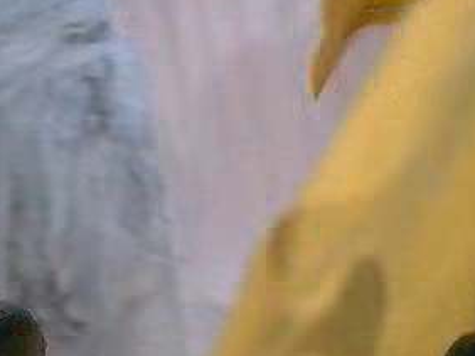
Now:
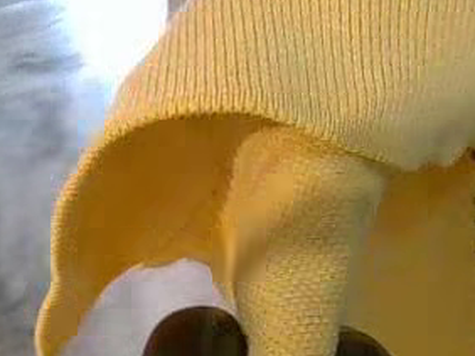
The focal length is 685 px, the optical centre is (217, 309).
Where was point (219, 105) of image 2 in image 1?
moved
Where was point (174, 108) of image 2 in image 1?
moved
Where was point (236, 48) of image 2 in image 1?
moved
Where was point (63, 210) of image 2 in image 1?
moved
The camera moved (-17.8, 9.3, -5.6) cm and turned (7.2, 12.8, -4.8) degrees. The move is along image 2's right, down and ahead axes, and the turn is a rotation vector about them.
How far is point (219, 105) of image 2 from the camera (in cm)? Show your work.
Match in image 1: it moved, so can't triangulate
Estimated depth ≈ 8.0 cm
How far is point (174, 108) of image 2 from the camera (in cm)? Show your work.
Match in image 1: it moved, so can't triangulate
Estimated depth ≈ 8.1 cm
